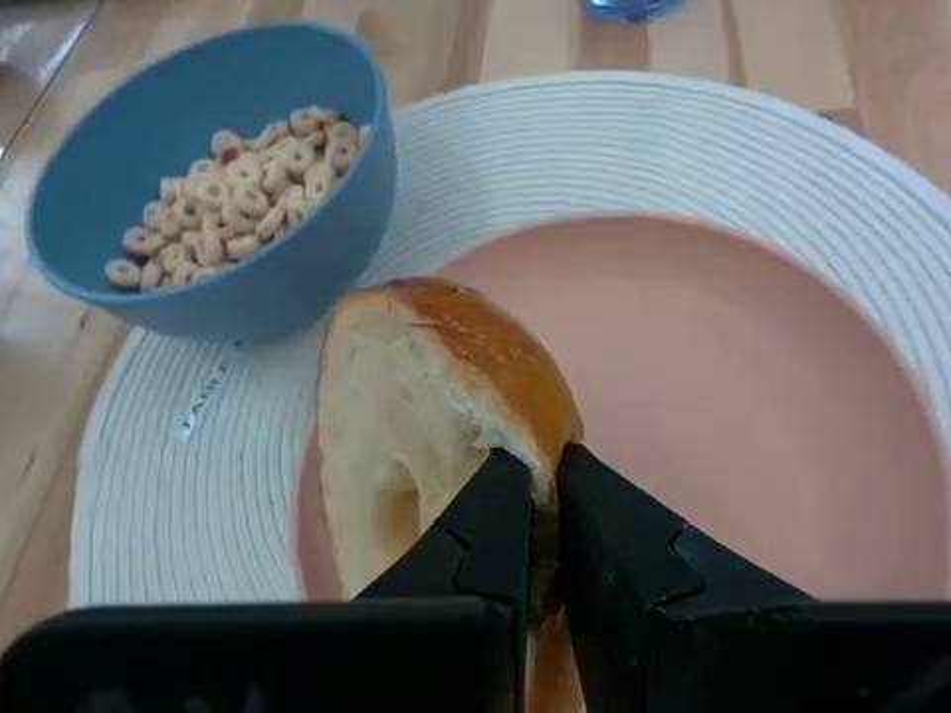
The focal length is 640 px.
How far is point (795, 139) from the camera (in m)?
0.280
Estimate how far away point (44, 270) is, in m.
0.239
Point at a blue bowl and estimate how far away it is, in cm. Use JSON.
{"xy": [266, 70], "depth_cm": 30.0}
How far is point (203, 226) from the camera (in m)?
0.265
